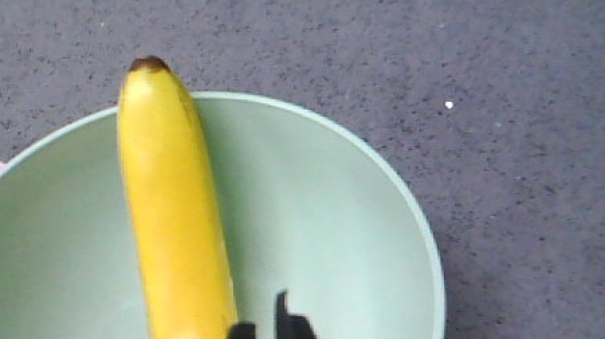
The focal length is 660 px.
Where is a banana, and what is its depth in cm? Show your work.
Position in the image: (169, 180)
Endpoints: (137, 246), (221, 232)
Size in the image = √((221 - 137)² + (246 - 232)²) = 85 px
Real size ≈ 3.6 cm
Depth = focal length · real size / size in the image = 660 · 3.6 / 85 = 28.0 cm
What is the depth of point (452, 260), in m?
0.349
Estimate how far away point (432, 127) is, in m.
0.406
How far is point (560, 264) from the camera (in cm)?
34.2
